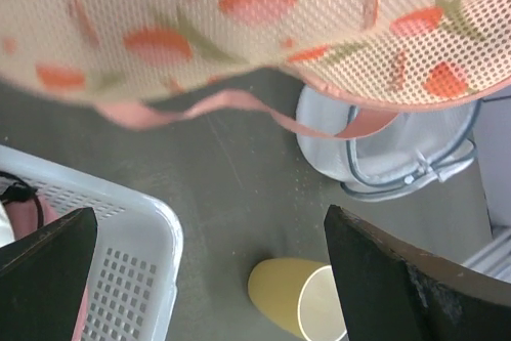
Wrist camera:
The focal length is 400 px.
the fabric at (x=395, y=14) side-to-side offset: 85 mm right
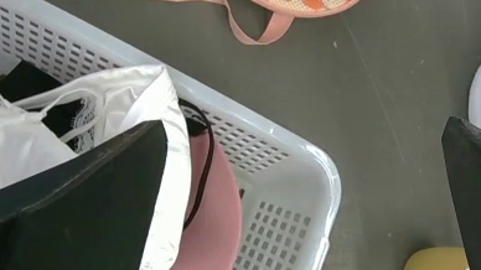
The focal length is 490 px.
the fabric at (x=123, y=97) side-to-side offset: 124 mm left
